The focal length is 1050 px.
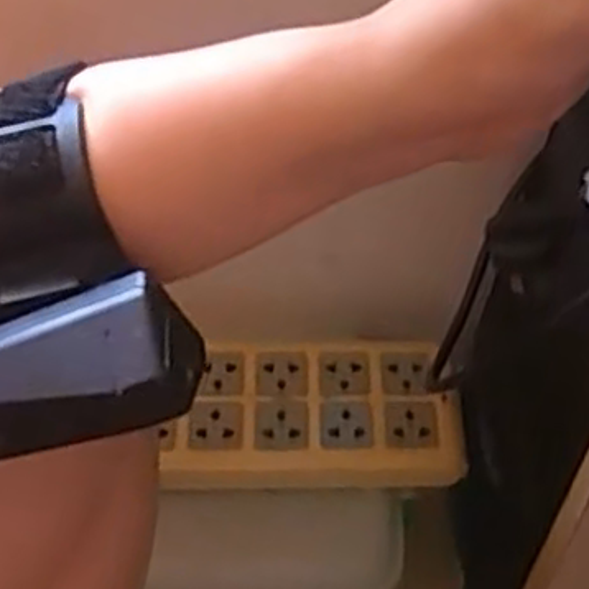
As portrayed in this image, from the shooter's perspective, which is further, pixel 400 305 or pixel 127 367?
pixel 400 305

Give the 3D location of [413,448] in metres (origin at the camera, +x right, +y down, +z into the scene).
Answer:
(0.076, 0.096, 0.669)

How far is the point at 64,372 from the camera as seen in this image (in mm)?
262

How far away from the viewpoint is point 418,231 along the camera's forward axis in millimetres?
722

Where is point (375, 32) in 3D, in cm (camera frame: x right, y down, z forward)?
(2.1, -6.7, 26.1)

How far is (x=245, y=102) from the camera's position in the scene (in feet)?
0.890

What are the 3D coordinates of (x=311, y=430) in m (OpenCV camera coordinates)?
(0.012, 0.085, 0.676)

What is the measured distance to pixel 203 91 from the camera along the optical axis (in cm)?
27.4

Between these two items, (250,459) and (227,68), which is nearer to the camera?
(227,68)

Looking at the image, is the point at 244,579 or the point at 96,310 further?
the point at 244,579

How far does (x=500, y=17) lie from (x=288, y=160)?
66 millimetres

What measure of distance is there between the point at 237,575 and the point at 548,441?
207mm

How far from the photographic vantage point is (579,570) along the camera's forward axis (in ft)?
2.534

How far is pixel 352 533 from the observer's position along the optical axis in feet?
2.197

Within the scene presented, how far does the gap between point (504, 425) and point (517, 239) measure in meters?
0.215

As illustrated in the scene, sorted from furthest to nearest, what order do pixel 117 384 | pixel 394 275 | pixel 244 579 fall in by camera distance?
pixel 394 275, pixel 244 579, pixel 117 384

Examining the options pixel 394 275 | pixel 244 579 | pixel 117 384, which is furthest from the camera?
pixel 394 275

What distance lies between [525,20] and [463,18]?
15 millimetres

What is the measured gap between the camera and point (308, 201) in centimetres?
28.4

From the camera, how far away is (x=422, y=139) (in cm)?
26.9

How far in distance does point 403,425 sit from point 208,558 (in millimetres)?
145

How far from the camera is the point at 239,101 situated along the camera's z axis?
272 millimetres
